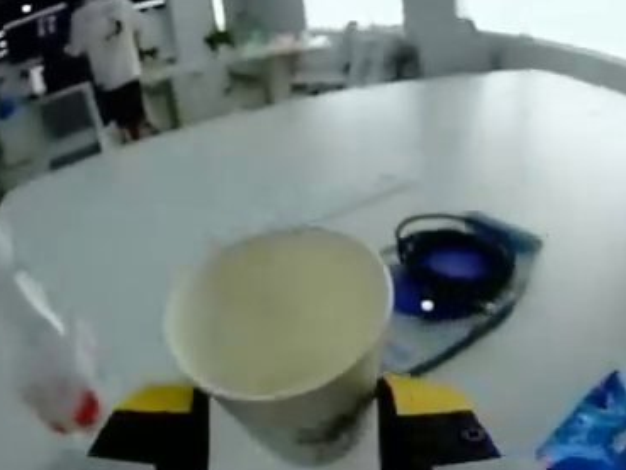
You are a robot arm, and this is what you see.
depth from camera for the spot at pixel (463, 33)
Give it in meters. Answer in a sentence.
I'd say 1.374 meters.

Quick one: the spot at pixel (234, 211) nearer the lens than the spot at pixel (438, 326)?
No

Let me check the distance from the spot at pixel (387, 41) to the spot at pixel (133, 245). Give it in meters. Tell me briefly.
Around 2.262 meters.

Which has the larger depth value, the spot at pixel (129, 363) or the spot at pixel (168, 39)? Answer in a sentence.
That would be the spot at pixel (168, 39).

